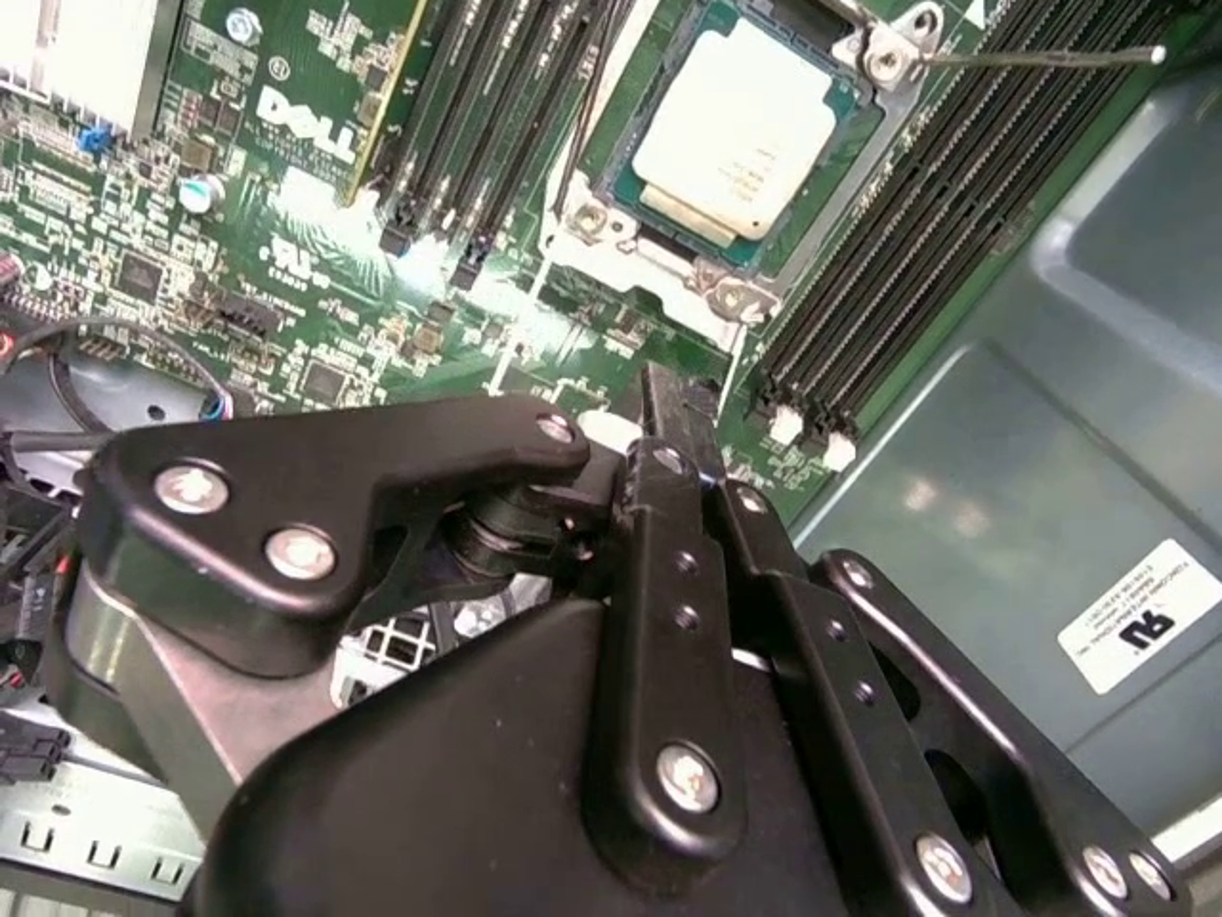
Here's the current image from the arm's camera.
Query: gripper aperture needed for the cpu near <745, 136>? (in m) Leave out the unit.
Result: 0.04
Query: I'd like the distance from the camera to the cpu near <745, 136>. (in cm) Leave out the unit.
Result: 19
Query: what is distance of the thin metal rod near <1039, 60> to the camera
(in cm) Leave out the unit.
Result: 15
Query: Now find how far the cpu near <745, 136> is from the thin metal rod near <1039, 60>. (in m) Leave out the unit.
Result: 0.07
